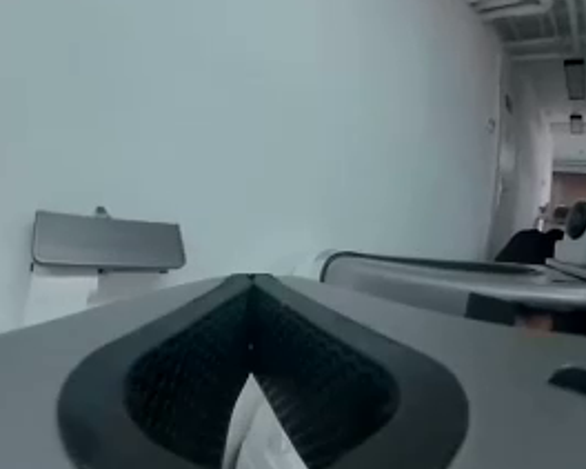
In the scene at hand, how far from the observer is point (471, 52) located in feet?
6.314

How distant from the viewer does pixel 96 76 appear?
0.512 metres

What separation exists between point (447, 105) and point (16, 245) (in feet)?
6.255

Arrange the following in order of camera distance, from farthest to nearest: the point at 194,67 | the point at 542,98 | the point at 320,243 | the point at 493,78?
1. the point at 542,98
2. the point at 493,78
3. the point at 320,243
4. the point at 194,67

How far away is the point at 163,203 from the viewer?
2.268 feet

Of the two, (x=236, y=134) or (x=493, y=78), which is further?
(x=493, y=78)

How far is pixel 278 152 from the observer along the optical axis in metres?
0.885

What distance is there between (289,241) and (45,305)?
64.2 cm

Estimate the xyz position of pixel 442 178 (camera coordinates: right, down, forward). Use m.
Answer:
(0.797, -0.256, 1.744)

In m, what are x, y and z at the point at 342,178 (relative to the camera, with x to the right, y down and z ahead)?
(0.167, -0.177, 1.114)

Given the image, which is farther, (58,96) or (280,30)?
(280,30)

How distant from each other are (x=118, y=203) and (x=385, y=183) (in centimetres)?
100.1

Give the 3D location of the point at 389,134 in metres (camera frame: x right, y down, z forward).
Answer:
(0.390, -0.375, 1.284)

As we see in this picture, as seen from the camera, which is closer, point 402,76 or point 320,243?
point 320,243

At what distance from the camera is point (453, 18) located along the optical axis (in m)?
1.652

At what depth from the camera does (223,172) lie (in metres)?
0.778

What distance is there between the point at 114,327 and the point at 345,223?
1.114m

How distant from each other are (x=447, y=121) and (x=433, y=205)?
0.460m

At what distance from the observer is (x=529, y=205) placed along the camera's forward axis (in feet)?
13.067

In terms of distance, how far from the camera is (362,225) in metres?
1.259

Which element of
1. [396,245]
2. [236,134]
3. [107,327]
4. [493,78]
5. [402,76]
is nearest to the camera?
[107,327]

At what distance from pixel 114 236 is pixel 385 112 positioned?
1058 mm

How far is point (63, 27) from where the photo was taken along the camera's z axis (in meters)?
0.437
